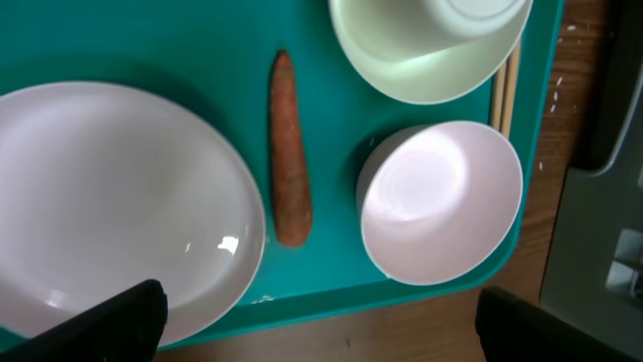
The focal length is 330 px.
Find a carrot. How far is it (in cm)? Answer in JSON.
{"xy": [291, 187], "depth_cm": 21.5}
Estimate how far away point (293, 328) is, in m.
0.293
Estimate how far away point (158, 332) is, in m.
0.091
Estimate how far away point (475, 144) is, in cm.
23.5
